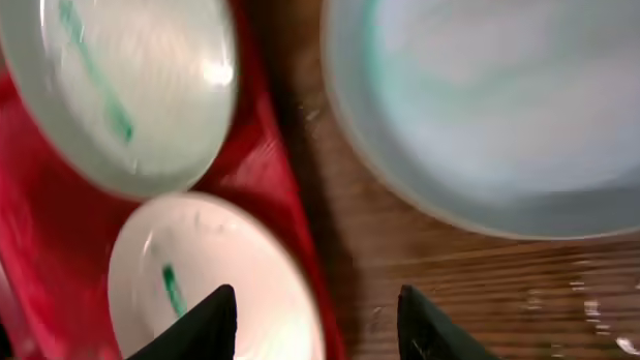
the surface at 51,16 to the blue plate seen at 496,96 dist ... 28 centimeters
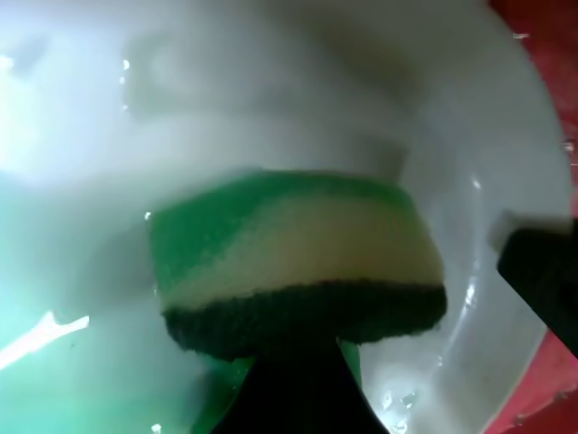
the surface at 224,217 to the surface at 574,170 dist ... 11 centimeters
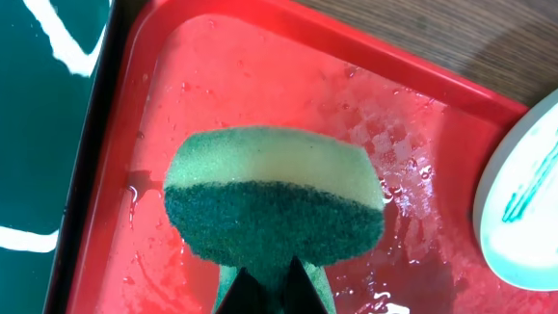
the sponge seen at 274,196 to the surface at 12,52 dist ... 16 centimeters
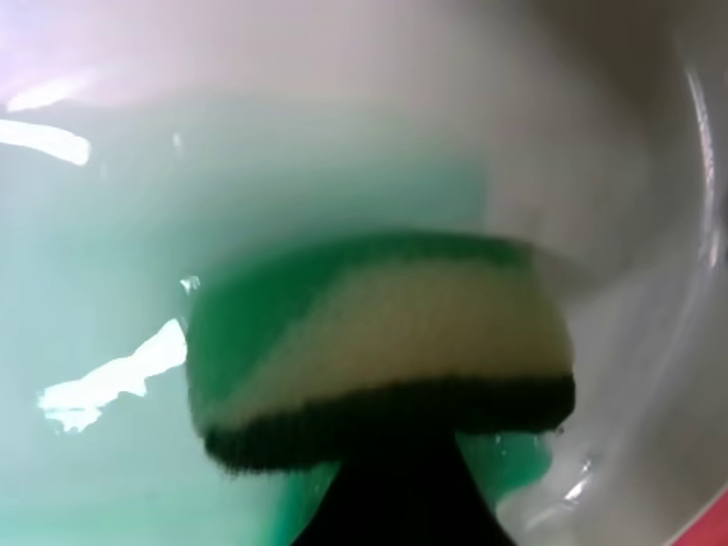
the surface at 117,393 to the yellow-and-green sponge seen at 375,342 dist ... 4 centimeters
